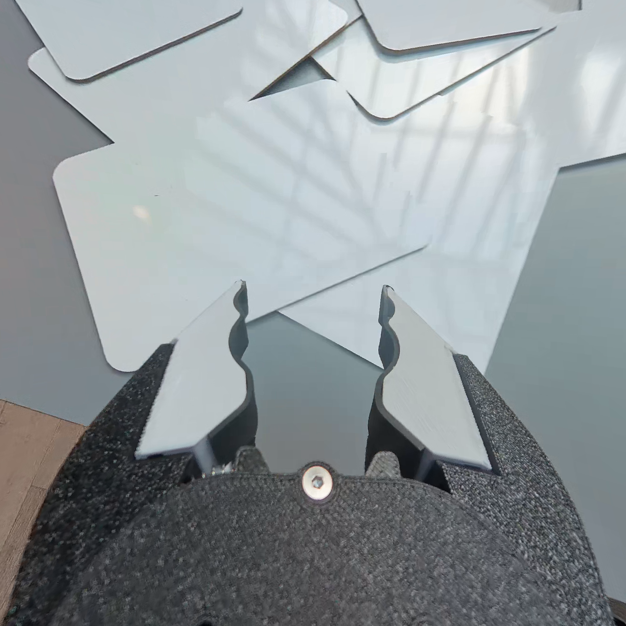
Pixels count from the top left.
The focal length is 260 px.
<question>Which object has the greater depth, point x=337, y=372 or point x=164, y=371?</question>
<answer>point x=337, y=372</answer>
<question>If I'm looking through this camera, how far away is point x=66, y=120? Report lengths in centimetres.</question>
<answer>28</answer>
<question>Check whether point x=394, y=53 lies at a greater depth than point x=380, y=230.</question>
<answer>Yes</answer>
